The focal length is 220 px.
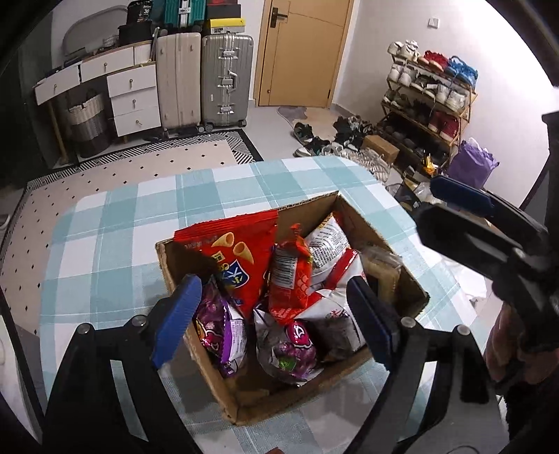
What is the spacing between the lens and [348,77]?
2.147 meters

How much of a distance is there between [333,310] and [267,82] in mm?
2384

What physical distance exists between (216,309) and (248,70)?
5.407 feet

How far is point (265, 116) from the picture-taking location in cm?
204.2

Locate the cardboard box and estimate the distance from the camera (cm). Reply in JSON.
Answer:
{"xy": [380, 240], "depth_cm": 21.6}

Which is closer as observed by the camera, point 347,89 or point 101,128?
point 101,128

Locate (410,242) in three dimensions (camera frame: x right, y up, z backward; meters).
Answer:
(0.265, -0.040, -0.361)

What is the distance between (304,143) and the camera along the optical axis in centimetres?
170.5

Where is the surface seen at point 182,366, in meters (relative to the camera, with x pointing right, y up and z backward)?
(-0.100, -0.156, -0.177)

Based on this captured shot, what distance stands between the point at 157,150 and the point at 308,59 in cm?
182.6

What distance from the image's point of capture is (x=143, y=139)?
148.7 centimetres

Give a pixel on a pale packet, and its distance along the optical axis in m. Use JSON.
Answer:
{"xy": [382, 272], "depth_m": 0.202}

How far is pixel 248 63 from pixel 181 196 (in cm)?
144.9

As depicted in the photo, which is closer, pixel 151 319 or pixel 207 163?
pixel 151 319

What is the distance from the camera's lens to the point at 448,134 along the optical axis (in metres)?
1.105

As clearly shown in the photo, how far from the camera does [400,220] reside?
398mm

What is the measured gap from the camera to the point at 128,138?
1.449 meters

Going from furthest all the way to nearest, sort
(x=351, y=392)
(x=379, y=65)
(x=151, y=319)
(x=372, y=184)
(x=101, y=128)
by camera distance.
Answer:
(x=379, y=65) > (x=101, y=128) > (x=372, y=184) > (x=351, y=392) > (x=151, y=319)

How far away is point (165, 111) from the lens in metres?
1.332

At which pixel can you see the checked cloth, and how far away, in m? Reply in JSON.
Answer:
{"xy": [122, 238], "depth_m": 0.266}

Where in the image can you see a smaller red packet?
(289, 275)
